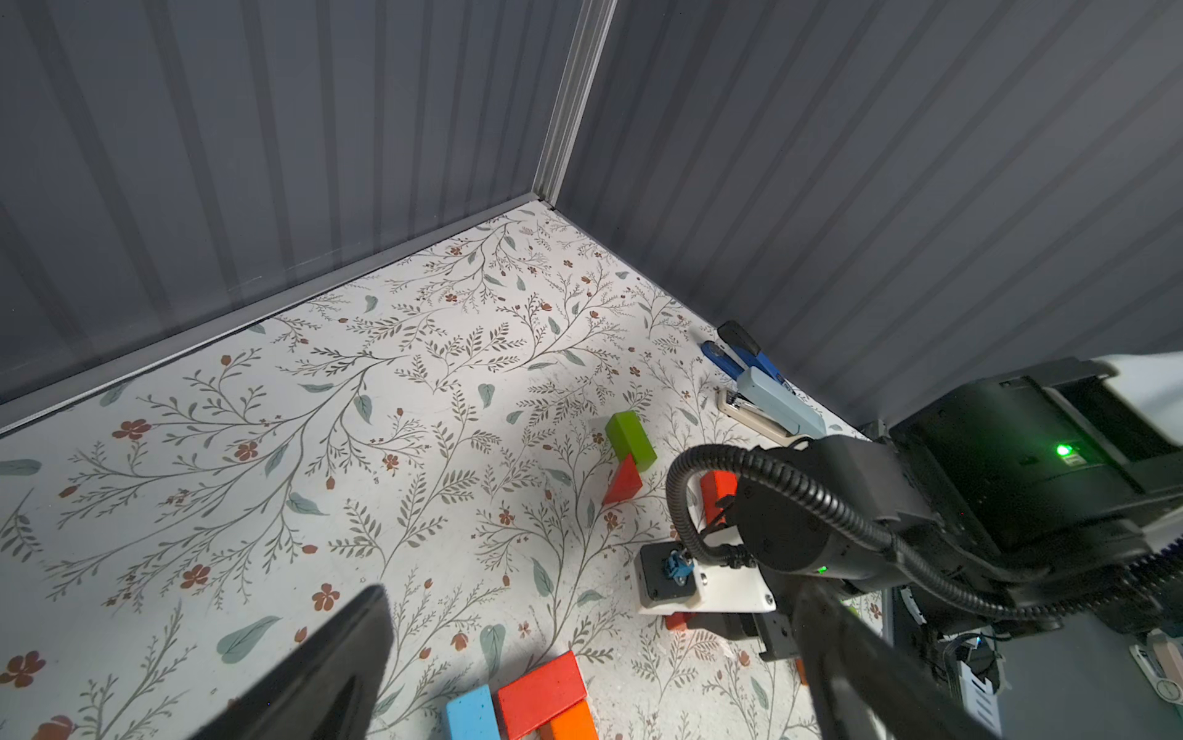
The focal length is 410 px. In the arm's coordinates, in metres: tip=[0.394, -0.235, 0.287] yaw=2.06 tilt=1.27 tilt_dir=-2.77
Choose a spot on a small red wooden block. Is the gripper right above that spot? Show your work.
Small red wooden block: at (548, 689)
Where the gripper would land: (456, 737)
Error right in the image ≈ 0.054 m
Error up in the image ≈ 0.022 m
Image right, in the arm's axes = (cos(yaw), sin(yaw)) = (cos(2.06), sin(2.06)) = (-0.470, 0.883)
Image up, in the arm's axes = (-sin(yaw), cos(yaw)) = (-0.883, -0.470)
Move = error right × image right + error up × image up = 0.054 × (-0.470, 0.883) + 0.022 × (-0.883, -0.470) = (-0.045, 0.037) m
New position = tip + move = (0.394, -0.235) + (-0.045, 0.037) = (0.349, -0.198) m
Length of the move = √((-0.045)² + 0.037²) = 0.058 m
Lined up (within 0.02 m)? 0.058 ≥ 0.02, so no
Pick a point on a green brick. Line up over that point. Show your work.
Green brick: at (626, 433)
Where the gripper would land: (456, 737)
Error right in the image ≈ 0.125 m
Error up in the image ≈ 0.242 m
Image right, in the arm's axes = (cos(yaw), sin(yaw)) = (cos(2.06), sin(2.06)) = (-0.470, 0.883)
Image up, in the arm's axes = (-sin(yaw), cos(yaw)) = (-0.883, -0.470)
Move = error right × image right + error up × image up = 0.125 × (-0.470, 0.883) + 0.242 × (-0.883, -0.470) = (-0.272, -0.003) m
New position = tip + move = (0.394, -0.235) + (-0.272, -0.003) = (0.122, -0.238) m
Length of the move = √((-0.272)² + (-0.003)²) = 0.272 m
Lined up before the move (within 0.02 m)? 0.272 ≥ 0.02, so no
